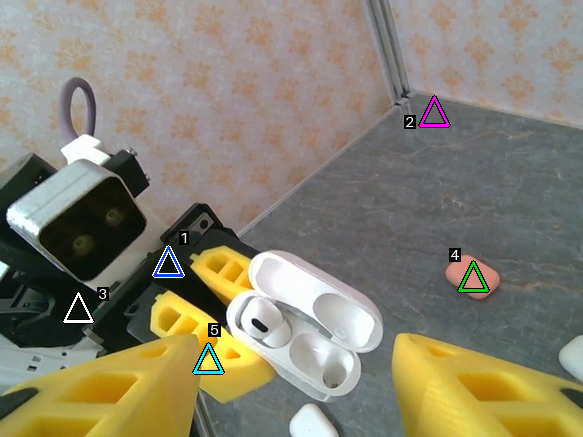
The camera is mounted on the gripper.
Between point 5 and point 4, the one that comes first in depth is point 5.
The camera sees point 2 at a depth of 0.738 m.
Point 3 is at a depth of 0.272 m.
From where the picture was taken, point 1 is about 0.197 m away.
